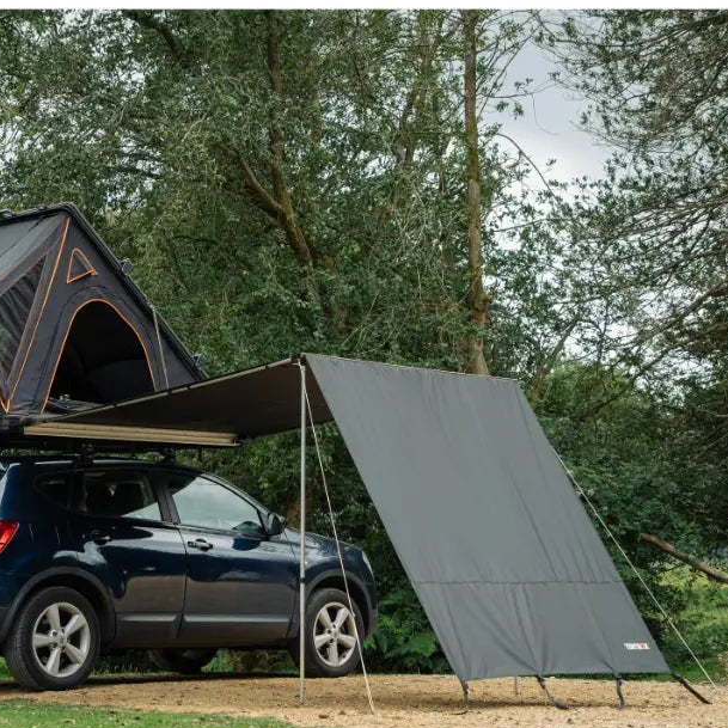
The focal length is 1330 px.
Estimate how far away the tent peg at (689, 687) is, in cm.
1003.9
